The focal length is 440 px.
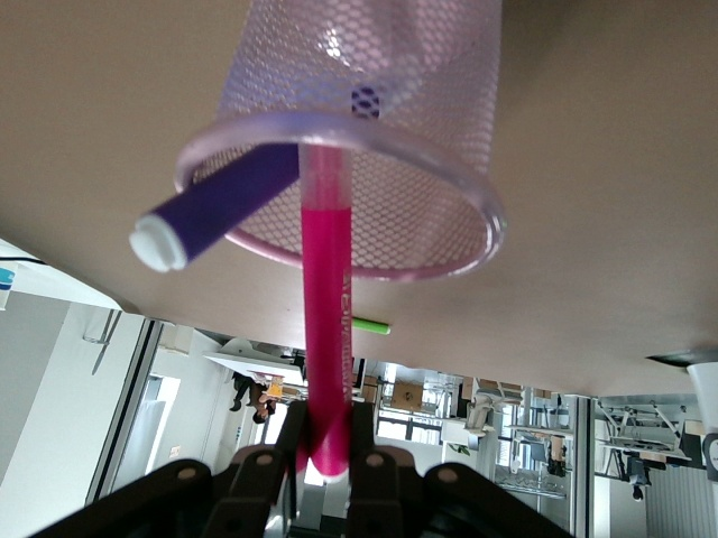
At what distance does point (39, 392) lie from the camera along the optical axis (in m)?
2.153

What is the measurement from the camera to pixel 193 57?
0.200 meters

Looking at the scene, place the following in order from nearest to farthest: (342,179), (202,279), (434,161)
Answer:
1. (434,161)
2. (342,179)
3. (202,279)

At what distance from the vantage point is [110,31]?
7.63 inches

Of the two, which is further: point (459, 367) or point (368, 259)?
point (459, 367)

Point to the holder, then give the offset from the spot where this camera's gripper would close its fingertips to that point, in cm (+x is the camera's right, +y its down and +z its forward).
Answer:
[370, 123], offset (1.2, -8.5, -8.9)

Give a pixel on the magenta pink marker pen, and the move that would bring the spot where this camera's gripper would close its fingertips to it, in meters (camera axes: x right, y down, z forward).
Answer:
(327, 325), offset (0.001, -0.045, -0.045)

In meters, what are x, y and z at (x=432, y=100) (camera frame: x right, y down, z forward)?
(0.017, -0.040, 0.101)

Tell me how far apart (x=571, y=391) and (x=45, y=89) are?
3.897ft

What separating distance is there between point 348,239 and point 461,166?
3.8 cm

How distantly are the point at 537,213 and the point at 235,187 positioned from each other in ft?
0.777

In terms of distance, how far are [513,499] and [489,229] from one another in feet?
0.211

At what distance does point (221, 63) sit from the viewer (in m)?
0.201

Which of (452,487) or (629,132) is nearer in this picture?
(452,487)

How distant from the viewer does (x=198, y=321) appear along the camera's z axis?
98.3 centimetres

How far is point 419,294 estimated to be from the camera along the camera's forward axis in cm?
50.2

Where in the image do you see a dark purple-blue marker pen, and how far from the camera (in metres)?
(220, 206), 0.093 metres

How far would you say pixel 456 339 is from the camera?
715mm

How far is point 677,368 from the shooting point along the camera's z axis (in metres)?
0.640

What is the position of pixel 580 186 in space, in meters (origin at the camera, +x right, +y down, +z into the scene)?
(0.125, -0.048, 0.246)
